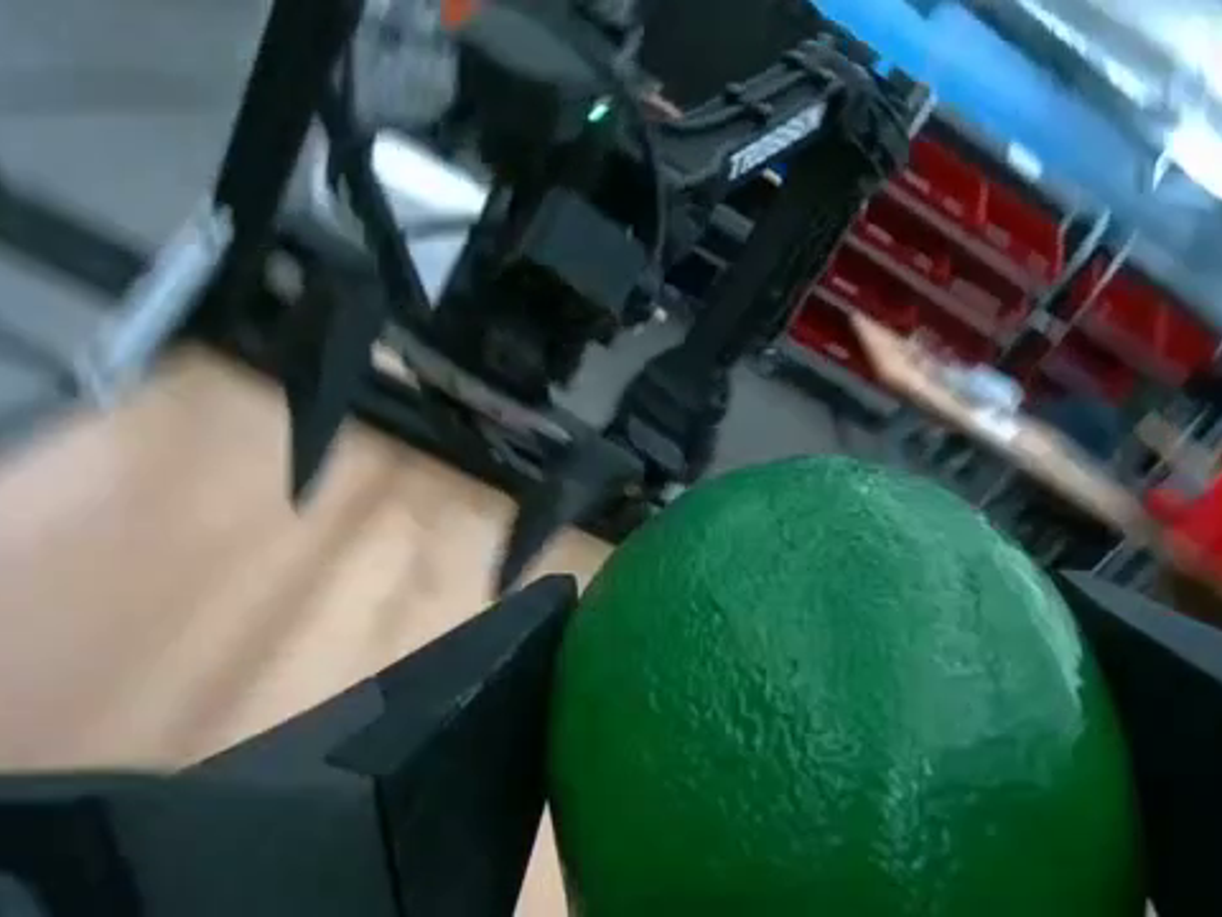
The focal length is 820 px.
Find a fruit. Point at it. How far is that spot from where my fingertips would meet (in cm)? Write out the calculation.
Where the fingertips would meet: at (808, 603), depth ≈ 10.9 cm
Fruit: at (836, 739), depth ≈ 7.1 cm
Ahead = object depth − fingertip depth = 7.1 − 10.9 = -3.8 cm
Right of the fingertips ≈ -0.1 cm
Down from the fingertips ≈ 0.5 cm
Total distance = √(ahead² + right² + down²) = √((-3.8)² + (-0.1)² + 0.5²) = 3.8 cm
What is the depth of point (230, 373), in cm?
60.9
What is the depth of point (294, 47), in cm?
52.4
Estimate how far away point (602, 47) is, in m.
0.333
